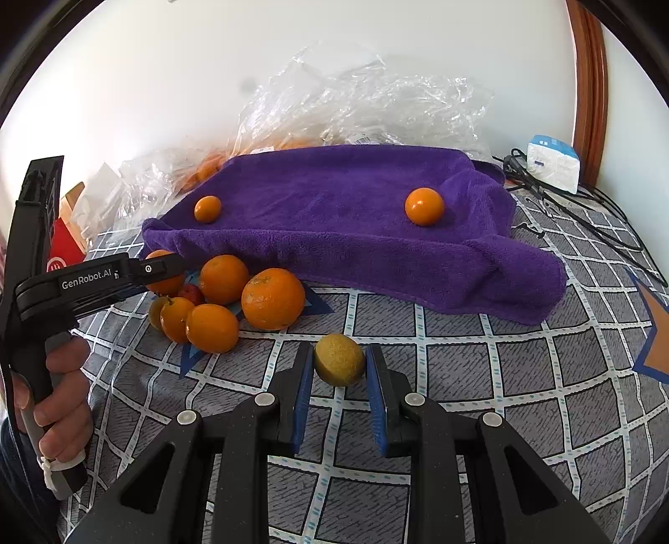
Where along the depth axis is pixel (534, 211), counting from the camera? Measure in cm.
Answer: Around 21.2 cm.
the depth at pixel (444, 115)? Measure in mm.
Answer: Around 309 mm.
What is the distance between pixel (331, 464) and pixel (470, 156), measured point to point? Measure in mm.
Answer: Around 397 mm.
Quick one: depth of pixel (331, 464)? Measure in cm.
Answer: Around 9.9 cm.
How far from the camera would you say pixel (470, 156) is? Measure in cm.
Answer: Around 31.1 cm.
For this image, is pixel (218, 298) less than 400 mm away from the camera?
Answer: Yes.
